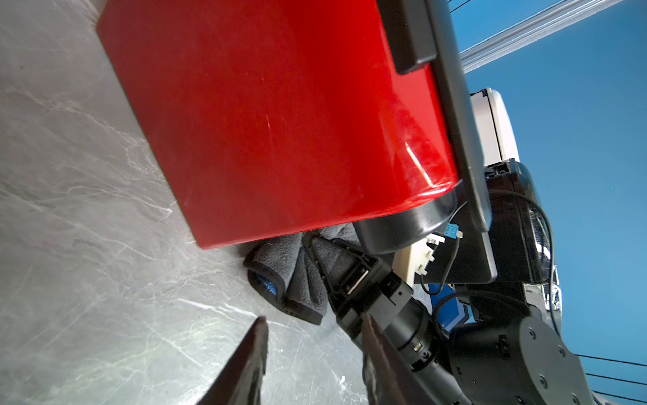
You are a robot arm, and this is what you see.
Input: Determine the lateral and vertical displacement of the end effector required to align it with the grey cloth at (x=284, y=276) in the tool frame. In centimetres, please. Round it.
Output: left by 3 cm / down by 7 cm
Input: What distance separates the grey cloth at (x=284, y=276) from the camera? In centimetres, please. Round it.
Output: 21 cm
